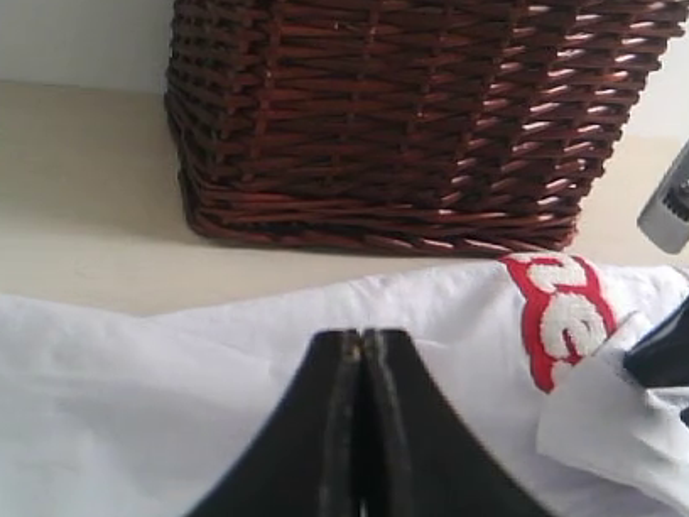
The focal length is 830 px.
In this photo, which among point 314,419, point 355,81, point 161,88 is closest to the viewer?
point 314,419

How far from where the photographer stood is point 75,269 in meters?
0.463

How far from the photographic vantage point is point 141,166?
1.887ft

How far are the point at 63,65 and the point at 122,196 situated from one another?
0.173 meters

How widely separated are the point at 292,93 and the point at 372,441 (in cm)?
38.5

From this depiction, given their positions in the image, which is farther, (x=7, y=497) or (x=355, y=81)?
(x=355, y=81)

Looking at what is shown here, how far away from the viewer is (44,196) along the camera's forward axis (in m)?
0.517

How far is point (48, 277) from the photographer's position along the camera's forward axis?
1.486 ft

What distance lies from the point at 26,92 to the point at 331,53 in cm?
29.5

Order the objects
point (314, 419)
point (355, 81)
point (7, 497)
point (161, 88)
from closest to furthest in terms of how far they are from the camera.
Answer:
point (314, 419)
point (7, 497)
point (355, 81)
point (161, 88)

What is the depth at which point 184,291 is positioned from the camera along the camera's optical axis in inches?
18.48

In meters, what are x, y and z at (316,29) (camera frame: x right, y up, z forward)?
(-0.015, 0.124, 0.443)

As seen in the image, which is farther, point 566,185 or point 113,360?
point 566,185

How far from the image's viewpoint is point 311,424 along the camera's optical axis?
0.091 meters

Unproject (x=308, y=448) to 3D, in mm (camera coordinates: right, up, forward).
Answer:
(-4, -19, 86)

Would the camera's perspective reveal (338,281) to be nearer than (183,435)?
No

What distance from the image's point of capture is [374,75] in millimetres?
467

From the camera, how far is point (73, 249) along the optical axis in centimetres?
47.9

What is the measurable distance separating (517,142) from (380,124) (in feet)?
0.304

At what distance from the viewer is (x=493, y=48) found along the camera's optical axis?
46.9 centimetres

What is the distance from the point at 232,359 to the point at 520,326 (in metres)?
0.153

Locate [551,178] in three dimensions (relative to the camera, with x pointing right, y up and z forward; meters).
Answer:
(0.137, 0.053, 0.547)

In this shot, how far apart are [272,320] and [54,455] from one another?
0.140 meters
